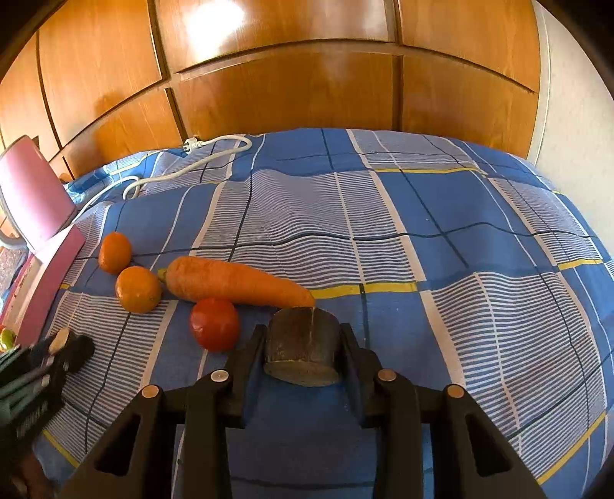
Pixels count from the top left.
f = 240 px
**Question:** Based on the image, is the dark brown chunk less than 4.8 cm across? Reply YES or NO.
**Answer:** YES

**Question:** As the camera sees it, how much left or right, up or down, and forward or back does the carrot @ (233, 282) need to travel to get to the dark brown chunk @ (301, 351)?
**Answer:** Right by 3.8 cm, down by 2.4 cm and back by 3.8 cm

